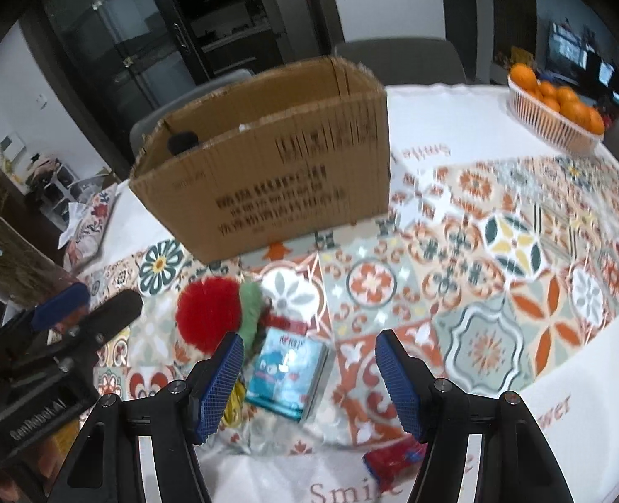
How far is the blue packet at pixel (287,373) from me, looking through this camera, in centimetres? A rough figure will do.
It's roughly 19 cm from the lens.
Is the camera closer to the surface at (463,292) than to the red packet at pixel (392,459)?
no
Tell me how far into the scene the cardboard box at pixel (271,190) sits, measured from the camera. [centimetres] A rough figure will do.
About 22 cm from the camera.
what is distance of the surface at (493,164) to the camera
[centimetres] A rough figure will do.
Approximately 29 cm.
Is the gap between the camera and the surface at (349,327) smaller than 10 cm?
no
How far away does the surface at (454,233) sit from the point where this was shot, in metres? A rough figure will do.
It's 0.25 m away.
